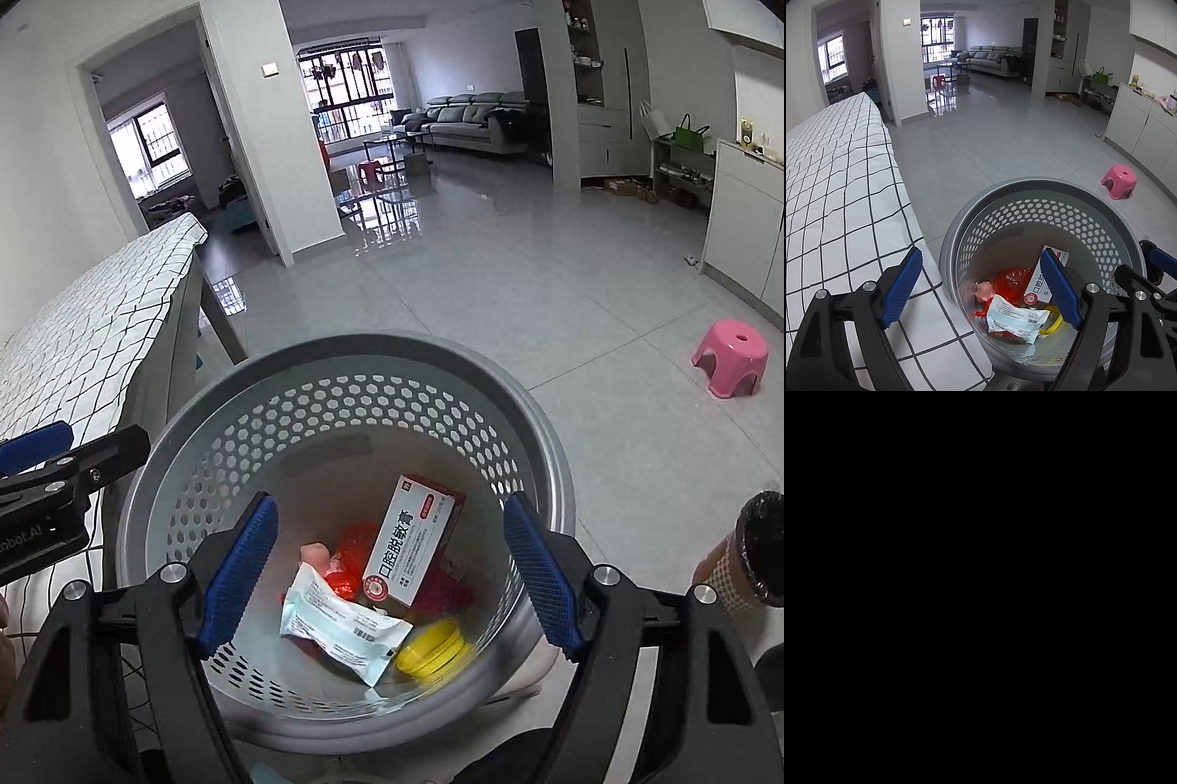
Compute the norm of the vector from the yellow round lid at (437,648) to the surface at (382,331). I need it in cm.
27.6 cm.
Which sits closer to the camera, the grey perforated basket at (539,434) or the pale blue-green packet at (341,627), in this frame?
The grey perforated basket.
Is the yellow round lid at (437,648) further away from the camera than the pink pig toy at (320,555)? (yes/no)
No.
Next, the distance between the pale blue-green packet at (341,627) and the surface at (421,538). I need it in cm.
10.8 cm.
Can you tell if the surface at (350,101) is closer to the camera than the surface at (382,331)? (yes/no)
No.
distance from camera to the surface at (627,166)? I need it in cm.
251.9 cm.
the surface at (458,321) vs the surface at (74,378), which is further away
The surface at (458,321).
